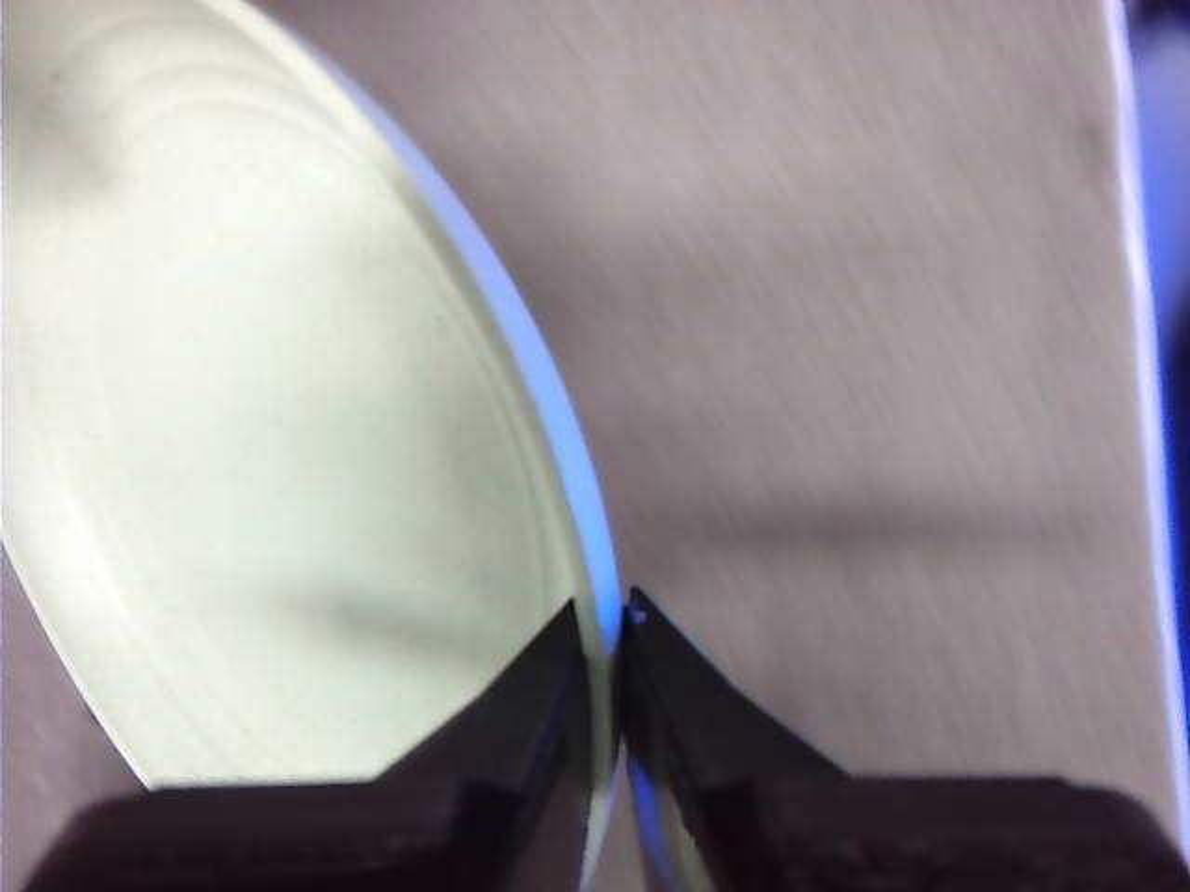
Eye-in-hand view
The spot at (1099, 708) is 0.00 m above the tabletop.
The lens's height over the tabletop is 0.27 m.
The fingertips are 0.15 m off the tabletop.
